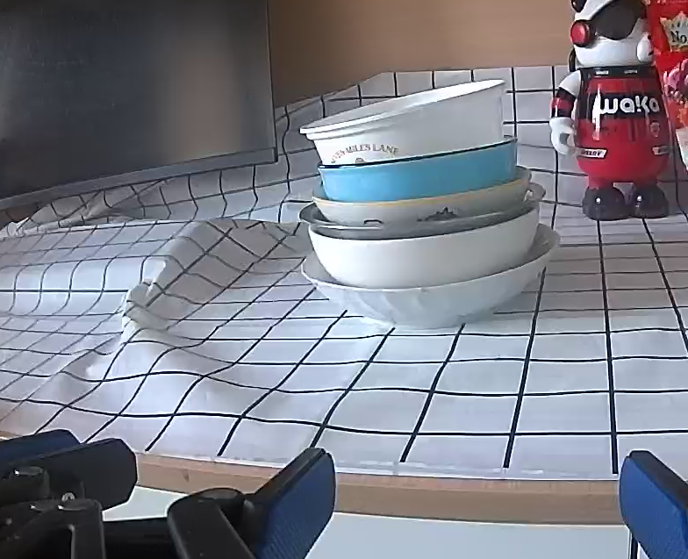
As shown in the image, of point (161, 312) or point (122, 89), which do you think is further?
point (122, 89)

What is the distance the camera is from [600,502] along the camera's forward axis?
0.239 meters

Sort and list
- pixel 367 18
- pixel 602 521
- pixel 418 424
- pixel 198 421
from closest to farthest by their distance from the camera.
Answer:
1. pixel 602 521
2. pixel 418 424
3. pixel 198 421
4. pixel 367 18

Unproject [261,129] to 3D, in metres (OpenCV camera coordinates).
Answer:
(-0.097, -0.169, 0.729)

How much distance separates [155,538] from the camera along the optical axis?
88 millimetres

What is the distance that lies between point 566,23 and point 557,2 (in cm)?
2.7

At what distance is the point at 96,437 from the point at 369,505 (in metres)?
0.177

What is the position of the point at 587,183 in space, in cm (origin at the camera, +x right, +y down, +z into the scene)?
(25.5, -10.4, 65.5)

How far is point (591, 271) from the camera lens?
0.491m

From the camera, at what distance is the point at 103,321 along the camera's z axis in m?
0.561

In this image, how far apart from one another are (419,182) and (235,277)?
0.943ft

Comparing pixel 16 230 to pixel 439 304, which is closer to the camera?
pixel 439 304

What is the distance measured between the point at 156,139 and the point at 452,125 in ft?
1.656

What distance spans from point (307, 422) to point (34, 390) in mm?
238

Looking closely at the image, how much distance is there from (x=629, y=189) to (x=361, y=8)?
397 mm

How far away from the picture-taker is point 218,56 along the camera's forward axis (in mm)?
732

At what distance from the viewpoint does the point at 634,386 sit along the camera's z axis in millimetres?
308

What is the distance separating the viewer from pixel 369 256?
407mm

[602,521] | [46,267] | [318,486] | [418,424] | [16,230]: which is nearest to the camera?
[318,486]

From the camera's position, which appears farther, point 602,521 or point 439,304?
point 439,304

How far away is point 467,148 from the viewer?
39.3cm

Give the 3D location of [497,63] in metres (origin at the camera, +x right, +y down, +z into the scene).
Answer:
(0.174, -0.258, 0.733)

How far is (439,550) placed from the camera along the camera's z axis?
252 mm
